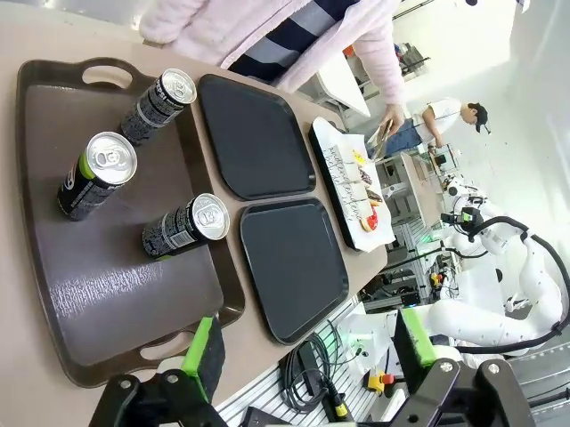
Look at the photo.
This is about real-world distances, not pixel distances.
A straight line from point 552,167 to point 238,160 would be 386cm long.
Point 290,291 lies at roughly 61cm from the camera.
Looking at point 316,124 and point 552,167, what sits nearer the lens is point 316,124.
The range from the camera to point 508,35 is 242cm.
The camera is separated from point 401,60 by 359cm.
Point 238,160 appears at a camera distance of 58cm.
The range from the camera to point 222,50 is 62cm.
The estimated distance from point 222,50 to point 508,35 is 350cm.
